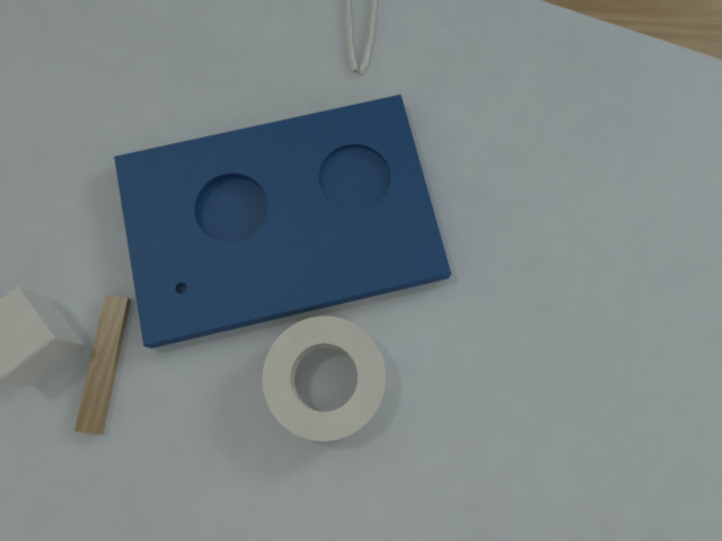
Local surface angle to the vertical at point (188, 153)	90°
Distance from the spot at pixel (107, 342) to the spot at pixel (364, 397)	132 mm
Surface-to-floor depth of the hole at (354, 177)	4 mm
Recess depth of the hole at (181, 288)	4 mm
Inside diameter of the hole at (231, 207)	38 mm
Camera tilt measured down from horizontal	77°
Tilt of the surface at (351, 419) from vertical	90°
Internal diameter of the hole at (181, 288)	6 mm
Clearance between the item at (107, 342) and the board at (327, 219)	6 mm
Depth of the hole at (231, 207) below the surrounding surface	6 mm
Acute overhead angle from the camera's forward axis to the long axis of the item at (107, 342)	7°
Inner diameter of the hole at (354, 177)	38 mm
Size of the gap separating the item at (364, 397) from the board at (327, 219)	7 mm
